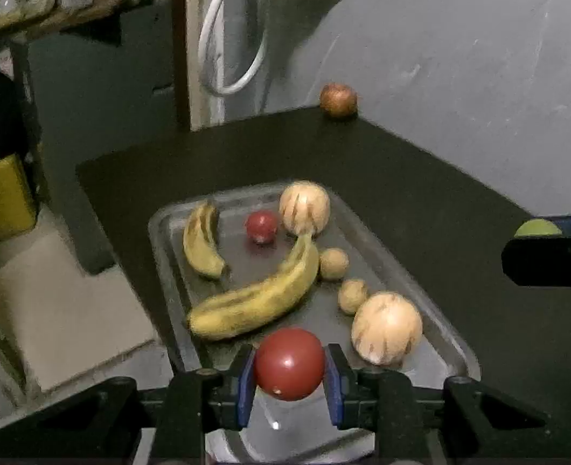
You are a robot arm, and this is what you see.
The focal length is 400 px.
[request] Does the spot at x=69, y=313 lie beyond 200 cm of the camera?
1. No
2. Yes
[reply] 1
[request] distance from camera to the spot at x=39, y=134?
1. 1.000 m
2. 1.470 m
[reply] 1
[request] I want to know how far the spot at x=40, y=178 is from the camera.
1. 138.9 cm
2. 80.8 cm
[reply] 1
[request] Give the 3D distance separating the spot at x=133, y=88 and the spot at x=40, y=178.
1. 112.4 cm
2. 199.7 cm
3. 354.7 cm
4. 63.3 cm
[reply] 4
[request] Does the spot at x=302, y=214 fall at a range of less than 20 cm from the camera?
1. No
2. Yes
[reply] 1
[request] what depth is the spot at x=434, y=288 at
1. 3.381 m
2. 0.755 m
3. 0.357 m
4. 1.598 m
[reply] 3
